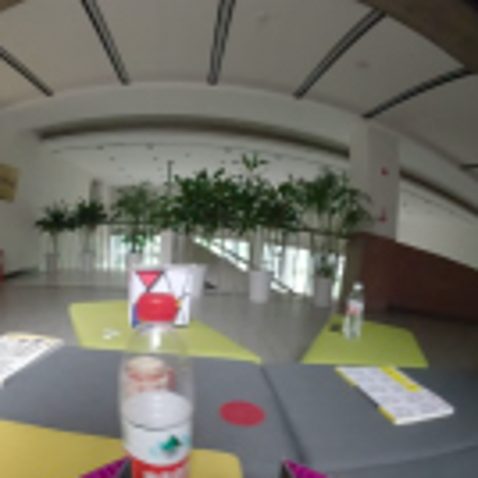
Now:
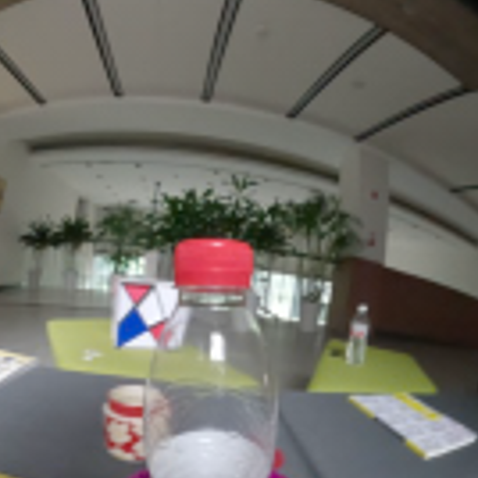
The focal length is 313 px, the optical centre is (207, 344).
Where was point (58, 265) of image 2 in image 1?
[76, 247]
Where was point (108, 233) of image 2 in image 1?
[123, 214]
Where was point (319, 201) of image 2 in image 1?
[328, 179]
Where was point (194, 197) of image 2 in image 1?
[205, 178]
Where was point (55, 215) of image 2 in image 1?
[69, 199]
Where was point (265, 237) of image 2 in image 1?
[276, 215]
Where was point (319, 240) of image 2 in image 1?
[330, 216]
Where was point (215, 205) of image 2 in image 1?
[227, 184]
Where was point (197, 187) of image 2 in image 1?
[209, 167]
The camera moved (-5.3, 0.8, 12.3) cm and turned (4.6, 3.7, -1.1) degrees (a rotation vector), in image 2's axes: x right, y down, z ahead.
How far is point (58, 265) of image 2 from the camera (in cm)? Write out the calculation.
Match in image 1: (76, 247)
Lens distortion: too large to triangulate
Estimated depth ~ 597.3 cm
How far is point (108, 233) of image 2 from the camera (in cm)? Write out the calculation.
Match in image 1: (123, 214)
Lens distortion: too large to triangulate
Estimated depth ~ 573.2 cm
